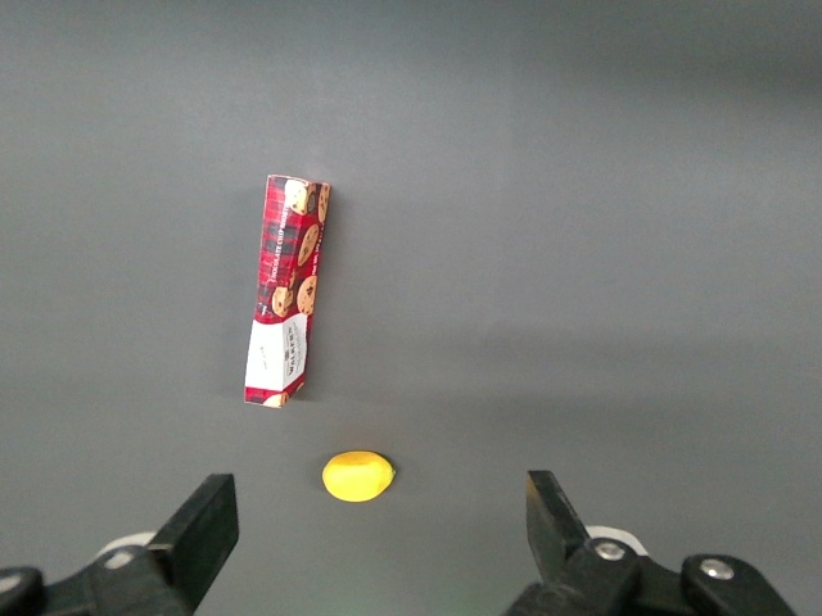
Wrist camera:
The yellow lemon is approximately 0.055 metres in width.
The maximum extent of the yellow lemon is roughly 0.082 metres.
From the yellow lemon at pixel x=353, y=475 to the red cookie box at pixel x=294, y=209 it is 0.303 metres.
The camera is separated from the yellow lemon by 0.568 metres.
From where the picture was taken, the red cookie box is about 0.466 metres away.
